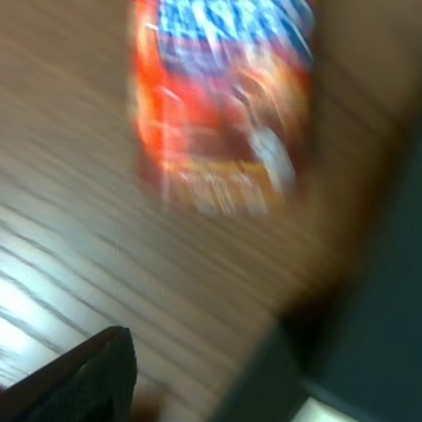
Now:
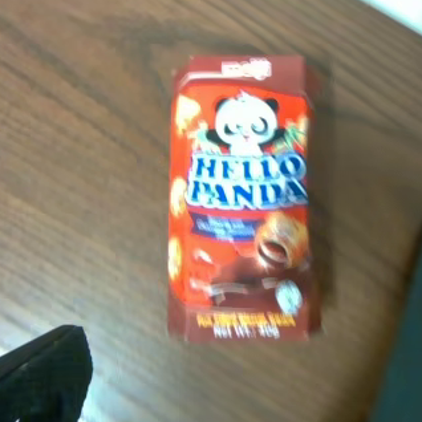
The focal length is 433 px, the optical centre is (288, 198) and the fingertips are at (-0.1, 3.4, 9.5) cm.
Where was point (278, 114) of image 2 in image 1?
out of view
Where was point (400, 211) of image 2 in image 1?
[402, 61]
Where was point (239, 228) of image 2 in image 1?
[210, 61]
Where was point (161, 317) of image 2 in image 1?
[133, 160]
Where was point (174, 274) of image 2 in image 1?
[134, 112]
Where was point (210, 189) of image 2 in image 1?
[178, 11]
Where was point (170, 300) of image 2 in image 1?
[135, 142]
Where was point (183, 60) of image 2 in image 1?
out of view
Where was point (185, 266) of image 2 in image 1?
[147, 102]
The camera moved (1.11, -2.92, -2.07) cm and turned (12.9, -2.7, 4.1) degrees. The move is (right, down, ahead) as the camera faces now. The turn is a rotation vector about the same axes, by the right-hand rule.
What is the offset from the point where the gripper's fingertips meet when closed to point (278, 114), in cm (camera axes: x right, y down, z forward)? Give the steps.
Match in image 1: out of view, so can't triangulate
Depth by eye ≈ 21.7 cm
Right of the camera = (x - centre x) · depth / focal length = (278 - 288) · 21.7 / 433 = -0.5 cm
Down from the camera = (y - centre y) · depth / focal length = (114 - 198) · 21.7 / 433 = -4.2 cm
From the fingertips = (right, down, depth) - fingertips = (-0.5, -4.2, 21.7) - (-0.1, 3.4, 9.5) = (-0.4, -7.6, 12.2) cm
Between the fingers? no
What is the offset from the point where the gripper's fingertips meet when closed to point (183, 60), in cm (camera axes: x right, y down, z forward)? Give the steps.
Match in image 1: out of view, so can't triangulate
Depth by eye ≈ 26.1 cm
Right of the camera = (x - centre x) · depth / focal length = (183 - 288) · 26.1 / 433 = -6.3 cm
Down from the camera = (y - centre y) · depth / focal length = (60 - 198) · 26.1 / 433 = -8.3 cm
From the fingertips = (right, down, depth) - fingertips = (-6.3, -8.3, 26.1) - (-0.1, 3.4, 9.5) = (-6.2, -11.7, 16.6) cm
Between the fingers? no
